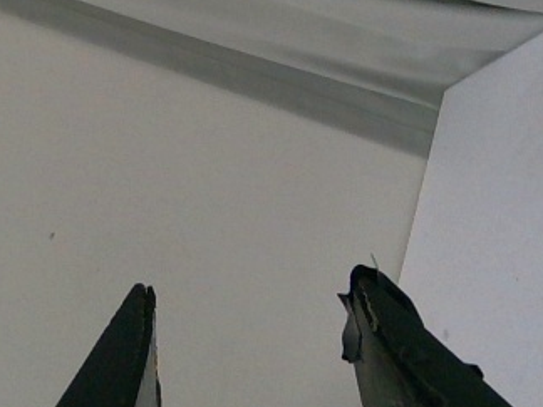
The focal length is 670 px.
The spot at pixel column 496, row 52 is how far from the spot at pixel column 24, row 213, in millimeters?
approx. 564mm
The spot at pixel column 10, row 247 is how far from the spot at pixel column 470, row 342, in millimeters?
approx. 509mm
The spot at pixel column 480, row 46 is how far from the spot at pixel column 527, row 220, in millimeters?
approx. 209mm
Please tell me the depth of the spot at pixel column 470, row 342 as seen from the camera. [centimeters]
approx. 66.6cm
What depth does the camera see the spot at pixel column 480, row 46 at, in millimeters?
approx. 733mm
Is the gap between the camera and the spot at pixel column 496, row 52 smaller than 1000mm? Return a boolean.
true
